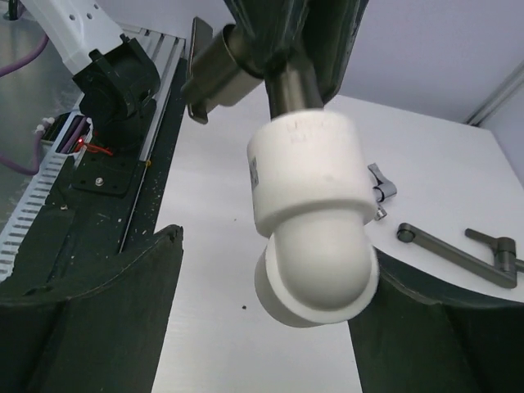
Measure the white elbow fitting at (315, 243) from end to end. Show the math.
True size ≈ 5.7 cm
Endpoints: (308, 111), (320, 324)
Size in pixels = √((320 − 308)² + (324 − 111)²) = 213 px
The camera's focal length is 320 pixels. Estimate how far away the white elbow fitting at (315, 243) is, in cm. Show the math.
Depth = focal length × true size / size in pixels = 320 × 5.7 / 213 = 8.6 cm
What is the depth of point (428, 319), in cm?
6.7
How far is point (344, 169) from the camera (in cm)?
8.1
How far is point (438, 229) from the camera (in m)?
0.530
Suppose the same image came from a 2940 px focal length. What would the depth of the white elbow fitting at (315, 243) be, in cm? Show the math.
Depth = focal length × true size / size in pixels = 2940 × 5.7 / 213 = 78.7 cm
